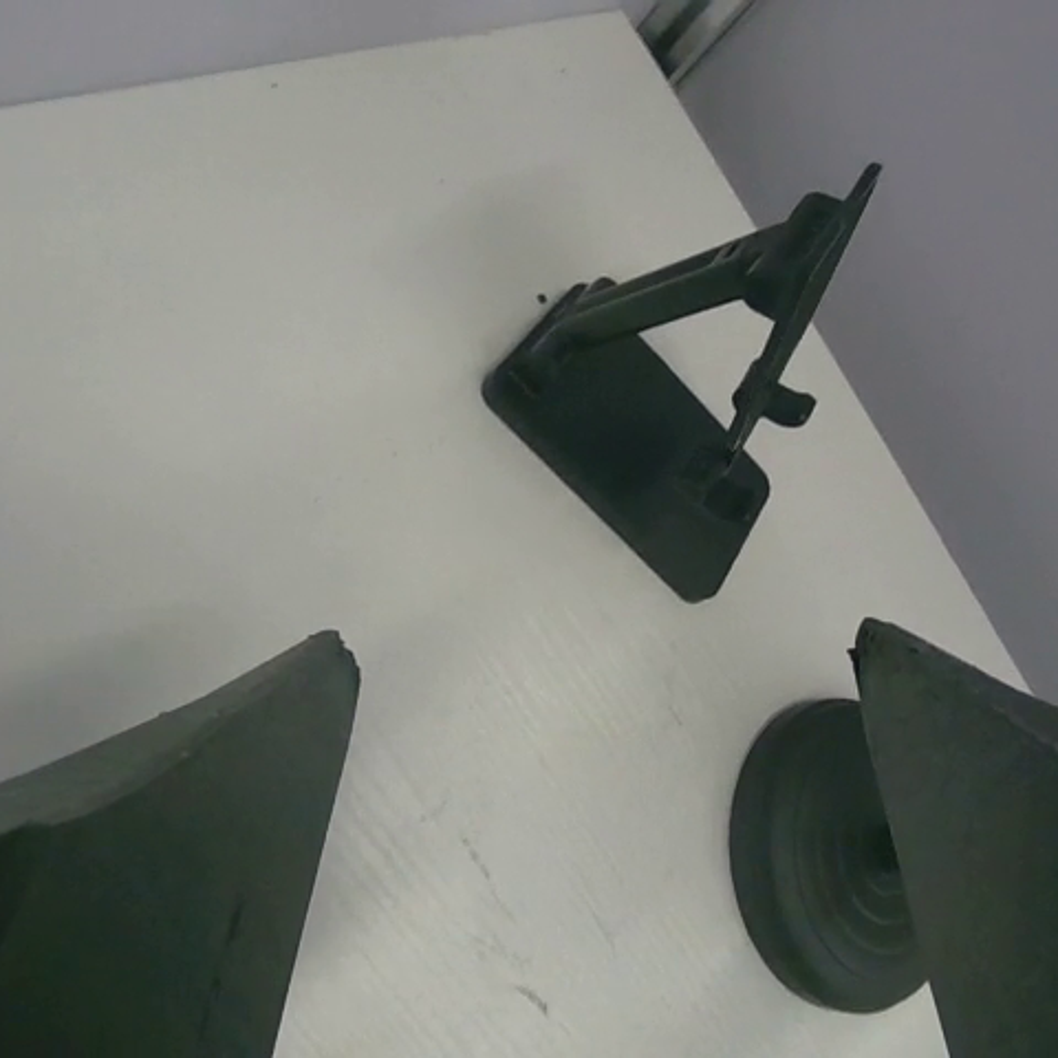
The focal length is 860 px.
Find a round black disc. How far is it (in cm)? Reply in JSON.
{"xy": [816, 876], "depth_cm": 30.1}
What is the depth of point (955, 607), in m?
0.423
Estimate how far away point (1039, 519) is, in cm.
44.2
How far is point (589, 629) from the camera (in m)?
0.295
